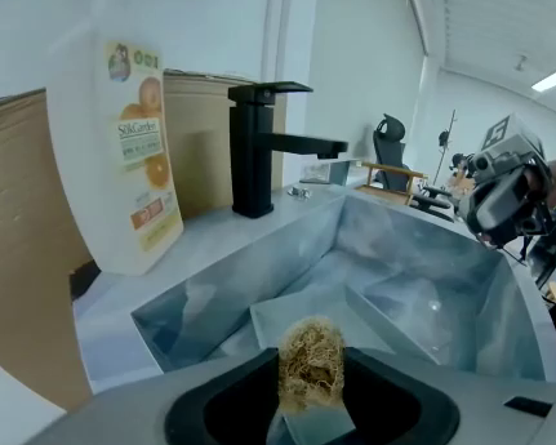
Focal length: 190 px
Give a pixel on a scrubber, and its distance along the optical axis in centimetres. (x=312, y=365), 8.5 cm
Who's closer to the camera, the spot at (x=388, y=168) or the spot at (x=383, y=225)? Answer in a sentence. Between the spot at (x=388, y=168) and the spot at (x=383, y=225), the one that comes first in depth is the spot at (x=383, y=225).
